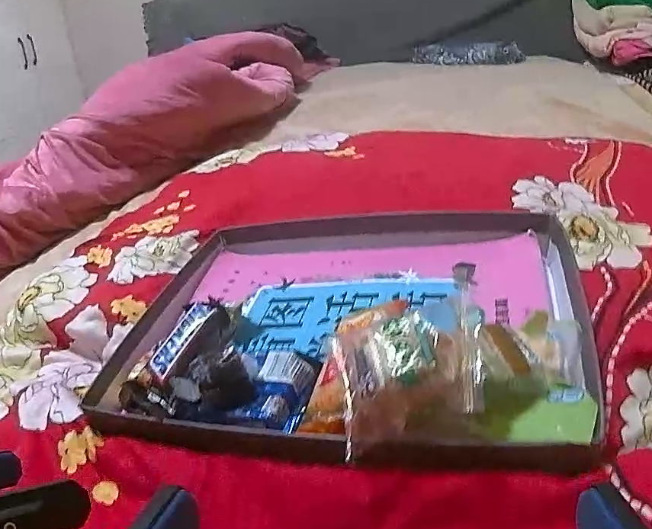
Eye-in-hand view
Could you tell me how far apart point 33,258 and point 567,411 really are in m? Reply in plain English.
About 0.820 m apart.
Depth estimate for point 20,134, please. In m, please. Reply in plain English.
The depth is 2.189 m.
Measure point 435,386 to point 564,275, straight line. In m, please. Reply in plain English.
Estimated: 0.173 m.
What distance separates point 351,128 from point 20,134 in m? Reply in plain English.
roughly 2.301 m
